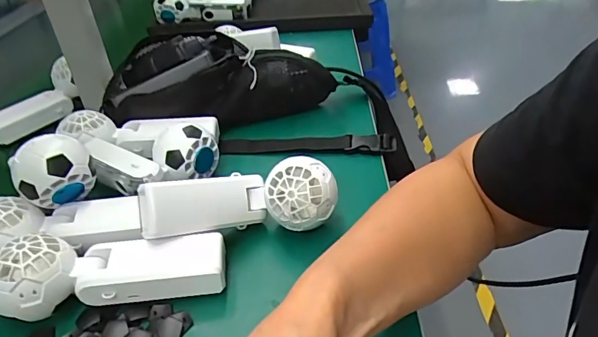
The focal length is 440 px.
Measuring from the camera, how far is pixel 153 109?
1.701 feet

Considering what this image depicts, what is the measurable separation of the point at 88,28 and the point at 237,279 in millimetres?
399

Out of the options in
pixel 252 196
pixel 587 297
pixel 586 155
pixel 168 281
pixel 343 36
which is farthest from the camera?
pixel 343 36

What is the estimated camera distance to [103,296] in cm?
32.6

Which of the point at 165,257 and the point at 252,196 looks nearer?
the point at 165,257

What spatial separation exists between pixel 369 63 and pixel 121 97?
7.142 feet

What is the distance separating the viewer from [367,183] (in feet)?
1.65

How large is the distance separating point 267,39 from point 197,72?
0.16 meters

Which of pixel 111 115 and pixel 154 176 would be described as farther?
pixel 111 115

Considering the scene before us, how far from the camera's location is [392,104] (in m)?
2.11

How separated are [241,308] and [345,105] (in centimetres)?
33.9

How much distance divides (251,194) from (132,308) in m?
0.13

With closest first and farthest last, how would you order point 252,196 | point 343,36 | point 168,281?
point 168,281 → point 252,196 → point 343,36

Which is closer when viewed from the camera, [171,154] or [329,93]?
[171,154]

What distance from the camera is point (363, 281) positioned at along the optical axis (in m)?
0.23

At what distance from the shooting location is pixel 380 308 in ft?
0.79

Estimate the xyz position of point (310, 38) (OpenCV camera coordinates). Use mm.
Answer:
(22, -255, 865)

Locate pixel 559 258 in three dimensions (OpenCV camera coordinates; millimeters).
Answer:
(244, 84, 412)

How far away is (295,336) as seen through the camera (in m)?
0.19

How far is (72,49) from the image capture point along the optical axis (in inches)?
21.99

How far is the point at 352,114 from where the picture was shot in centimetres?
60.9

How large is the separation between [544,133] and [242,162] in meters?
0.33

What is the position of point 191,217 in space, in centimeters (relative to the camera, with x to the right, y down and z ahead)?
(-8.6, 3.9, 35.4)
